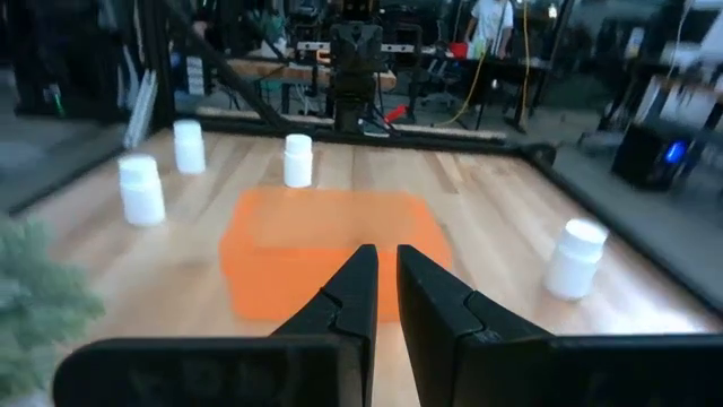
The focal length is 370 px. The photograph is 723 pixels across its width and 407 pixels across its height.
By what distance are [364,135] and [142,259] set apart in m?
0.49

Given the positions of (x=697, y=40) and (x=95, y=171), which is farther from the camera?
(x=697, y=40)

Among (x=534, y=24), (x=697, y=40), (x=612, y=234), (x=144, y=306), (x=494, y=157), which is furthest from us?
(x=534, y=24)

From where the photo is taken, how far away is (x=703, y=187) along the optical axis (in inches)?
123.52

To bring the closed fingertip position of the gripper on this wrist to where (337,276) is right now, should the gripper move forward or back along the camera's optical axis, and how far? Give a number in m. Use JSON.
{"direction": "back", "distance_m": 0.026}

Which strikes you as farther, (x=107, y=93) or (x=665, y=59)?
(x=665, y=59)

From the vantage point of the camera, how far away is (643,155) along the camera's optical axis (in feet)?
9.55

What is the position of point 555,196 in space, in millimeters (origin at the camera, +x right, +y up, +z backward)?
(325, 11, -605)

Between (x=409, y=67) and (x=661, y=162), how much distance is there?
3.20 metres

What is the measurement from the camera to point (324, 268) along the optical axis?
10.78 inches

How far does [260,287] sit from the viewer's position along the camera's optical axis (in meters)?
0.28

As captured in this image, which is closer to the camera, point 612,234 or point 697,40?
point 612,234

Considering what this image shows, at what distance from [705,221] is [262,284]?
344.5 cm

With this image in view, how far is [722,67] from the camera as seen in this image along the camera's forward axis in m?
2.85

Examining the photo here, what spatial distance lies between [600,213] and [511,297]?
0.891 feet

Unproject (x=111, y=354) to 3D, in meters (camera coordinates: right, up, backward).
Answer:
(-0.023, -0.014, -0.035)

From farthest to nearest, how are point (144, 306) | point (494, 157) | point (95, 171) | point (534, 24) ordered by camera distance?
point (534, 24)
point (494, 157)
point (95, 171)
point (144, 306)

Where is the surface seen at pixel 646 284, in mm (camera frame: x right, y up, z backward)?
(319, -90, -403)

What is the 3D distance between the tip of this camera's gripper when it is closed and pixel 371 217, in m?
0.29

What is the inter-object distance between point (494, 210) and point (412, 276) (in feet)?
1.59

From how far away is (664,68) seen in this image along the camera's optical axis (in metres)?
3.07

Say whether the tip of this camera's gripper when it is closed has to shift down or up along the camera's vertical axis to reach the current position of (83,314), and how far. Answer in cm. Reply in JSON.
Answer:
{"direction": "down", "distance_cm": 4.1}

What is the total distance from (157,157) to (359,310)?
0.63 m

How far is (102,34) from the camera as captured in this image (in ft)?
2.86

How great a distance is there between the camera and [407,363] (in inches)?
10.98

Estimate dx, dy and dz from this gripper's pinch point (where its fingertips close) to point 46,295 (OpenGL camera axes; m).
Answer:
(-0.169, -0.029, -0.076)

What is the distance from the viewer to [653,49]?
315.5 cm
